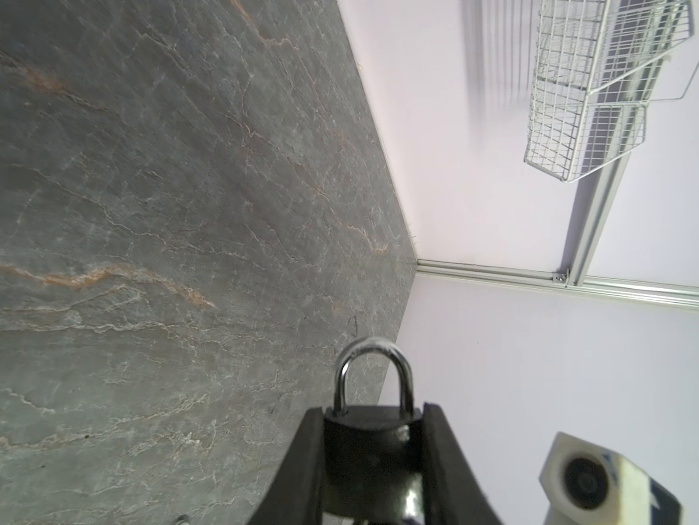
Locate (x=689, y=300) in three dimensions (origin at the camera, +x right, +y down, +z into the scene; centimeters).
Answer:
(73.1, 7.7, 58.7)

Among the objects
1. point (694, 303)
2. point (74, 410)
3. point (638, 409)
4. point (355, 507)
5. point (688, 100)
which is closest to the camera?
point (355, 507)

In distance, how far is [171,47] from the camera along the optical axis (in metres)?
0.24

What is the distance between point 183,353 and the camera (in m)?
0.27

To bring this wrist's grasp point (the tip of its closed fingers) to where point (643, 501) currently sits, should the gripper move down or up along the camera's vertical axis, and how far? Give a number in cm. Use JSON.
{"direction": "down", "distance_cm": 4.7}

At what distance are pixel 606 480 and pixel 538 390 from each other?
1.964ft

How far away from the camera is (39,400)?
0.651 ft

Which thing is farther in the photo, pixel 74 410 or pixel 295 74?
pixel 295 74

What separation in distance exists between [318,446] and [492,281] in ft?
2.68

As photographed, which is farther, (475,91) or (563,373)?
(563,373)

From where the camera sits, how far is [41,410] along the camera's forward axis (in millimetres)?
200

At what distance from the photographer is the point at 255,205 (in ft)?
1.07

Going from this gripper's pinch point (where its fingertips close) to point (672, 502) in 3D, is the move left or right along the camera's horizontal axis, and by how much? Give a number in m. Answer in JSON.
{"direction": "right", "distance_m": 0.138}

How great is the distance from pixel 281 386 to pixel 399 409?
330 mm

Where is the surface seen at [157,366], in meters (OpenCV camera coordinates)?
(-0.158, 0.080, 0.256)

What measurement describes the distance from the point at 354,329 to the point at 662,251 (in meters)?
0.63

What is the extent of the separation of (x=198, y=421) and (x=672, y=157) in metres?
0.71

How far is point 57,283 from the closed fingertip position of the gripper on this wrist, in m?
0.22

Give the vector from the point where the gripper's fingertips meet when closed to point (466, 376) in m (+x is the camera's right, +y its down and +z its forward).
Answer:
(0.273, 0.199, 0.586)

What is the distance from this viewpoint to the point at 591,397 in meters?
0.58

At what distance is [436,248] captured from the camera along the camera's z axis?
818mm

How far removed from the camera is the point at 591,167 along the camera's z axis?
47.9 cm

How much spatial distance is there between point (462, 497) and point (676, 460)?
0.76m

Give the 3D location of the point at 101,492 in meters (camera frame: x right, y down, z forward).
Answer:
(-0.182, 0.159, 0.232)

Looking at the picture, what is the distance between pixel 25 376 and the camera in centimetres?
19.2

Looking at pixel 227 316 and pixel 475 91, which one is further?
pixel 475 91

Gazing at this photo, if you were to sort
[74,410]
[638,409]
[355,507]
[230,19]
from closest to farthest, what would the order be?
1. [355,507]
2. [74,410]
3. [230,19]
4. [638,409]
